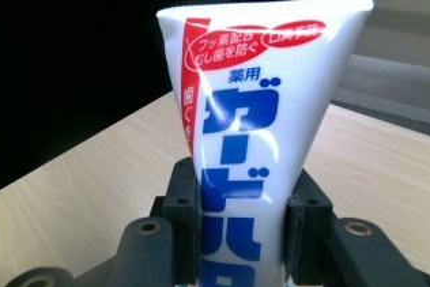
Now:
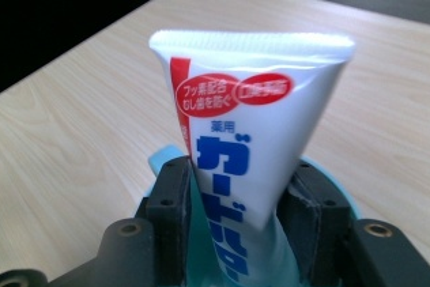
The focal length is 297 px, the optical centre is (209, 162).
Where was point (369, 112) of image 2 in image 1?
[366, 210]
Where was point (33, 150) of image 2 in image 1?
[64, 227]
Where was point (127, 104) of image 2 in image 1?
[150, 187]
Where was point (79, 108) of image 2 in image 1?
[107, 188]
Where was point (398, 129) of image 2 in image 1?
[392, 229]
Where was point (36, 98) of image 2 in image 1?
[68, 176]
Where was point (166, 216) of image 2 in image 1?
on the gripper
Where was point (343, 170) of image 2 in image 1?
hidden
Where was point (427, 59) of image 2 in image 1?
[415, 162]
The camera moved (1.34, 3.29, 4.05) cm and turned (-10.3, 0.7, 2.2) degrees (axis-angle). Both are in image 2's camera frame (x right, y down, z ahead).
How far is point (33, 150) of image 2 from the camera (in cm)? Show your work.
Same point in image 1: (64, 227)
Lens distortion: small
Without the rotation = (64, 227) rotated by (10.3, -0.7, -2.2) degrees = (65, 178)
Shift in x = 65 - 33 = 32 px
Pixels from centre = 65 - 209 = -144 px
Depth = (focal length * move right - pixels from centre * move ahead) / shift = (297 * 1.34 - (-144) * 4.05) / 32 = (397.98 - (-583.2)) / 32 = 981.18 / 32 = 30.7 cm
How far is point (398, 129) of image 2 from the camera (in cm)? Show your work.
Same point in image 1: (392, 229)
Lens distortion: small
Without the rotation = (392, 229) rotated by (10.3, -0.7, -2.2) degrees = (385, 168)
Shift in y = 168 - 129 = 39 px
Pixels from centre = 168 - 162 = 6 px
Depth = (focal length * move down - pixels from centre * move ahead) / shift = (297 * 3.29 - 6 * 4.05) / 39 = (977.13 - 24.3) / 39 = 952.83 / 39 = 24.4 cm
